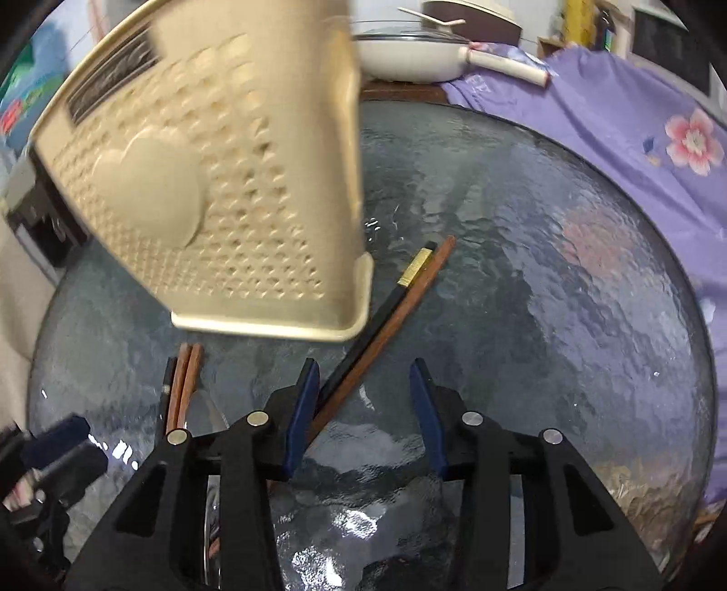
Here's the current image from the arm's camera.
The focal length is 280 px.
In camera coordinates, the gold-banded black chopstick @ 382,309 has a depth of 15 cm.
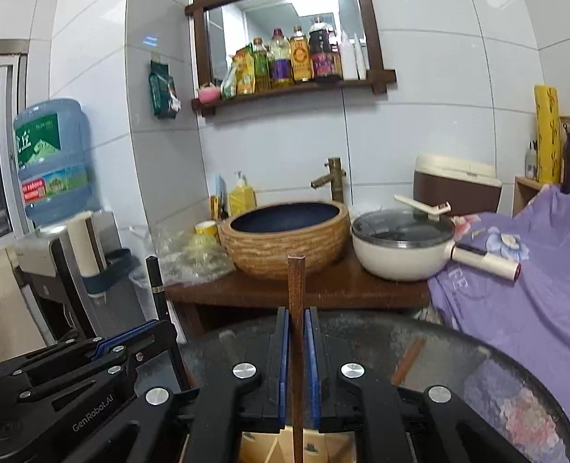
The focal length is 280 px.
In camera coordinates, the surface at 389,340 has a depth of 49 cm.
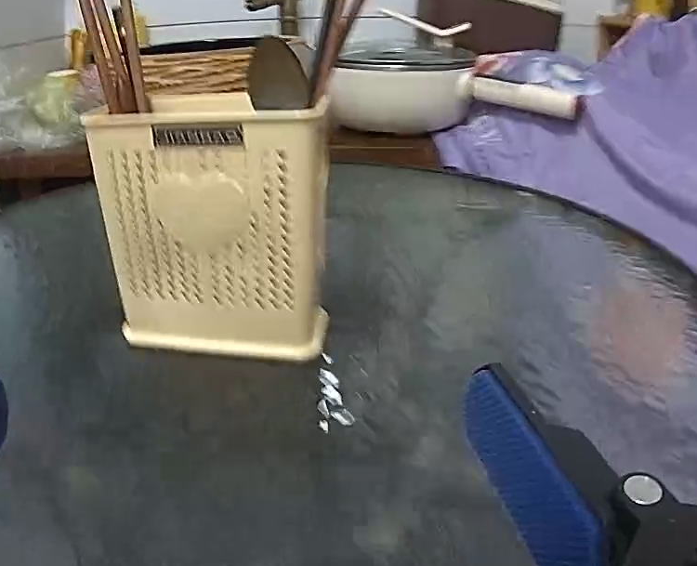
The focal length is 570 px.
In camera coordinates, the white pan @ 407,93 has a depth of 82 cm.
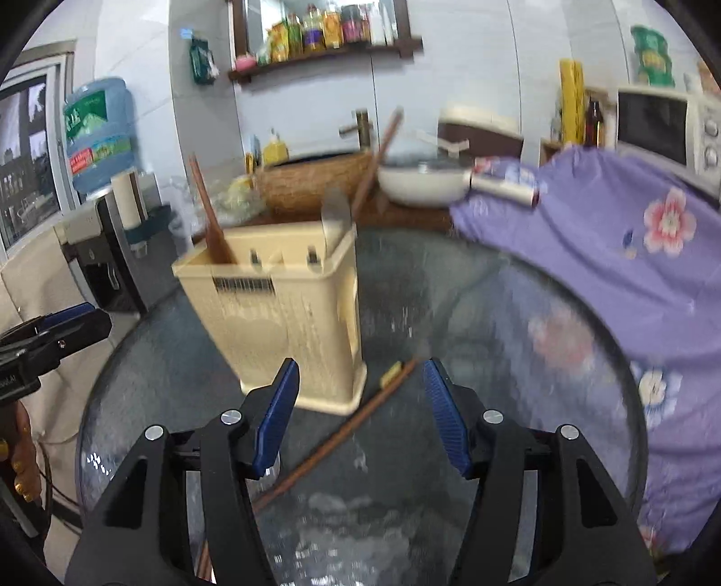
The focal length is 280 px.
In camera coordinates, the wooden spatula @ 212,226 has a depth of 22 cm.
